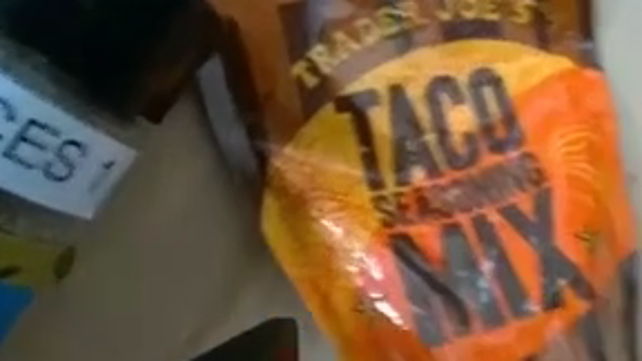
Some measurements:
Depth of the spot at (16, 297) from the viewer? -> 10.9 cm from the camera.
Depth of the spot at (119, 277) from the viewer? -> 13.9 cm from the camera.
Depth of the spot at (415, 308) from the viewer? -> 11.6 cm from the camera.
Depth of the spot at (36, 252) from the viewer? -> 10.8 cm from the camera.
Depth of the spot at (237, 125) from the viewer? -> 13.4 cm from the camera.
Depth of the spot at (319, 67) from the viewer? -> 13.3 cm from the camera.
